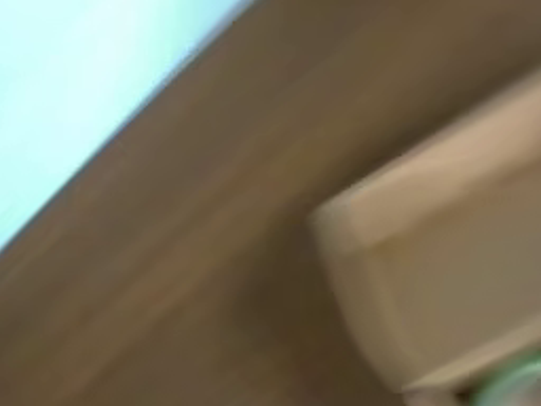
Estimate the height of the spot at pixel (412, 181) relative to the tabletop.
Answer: 3.6 cm
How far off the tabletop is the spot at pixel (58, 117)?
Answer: 5.3 cm
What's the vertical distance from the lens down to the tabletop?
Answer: 44.1 cm
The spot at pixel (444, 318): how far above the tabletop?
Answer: 6.8 cm
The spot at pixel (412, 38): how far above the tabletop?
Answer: 0.0 cm
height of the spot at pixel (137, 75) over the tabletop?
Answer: 2.4 cm
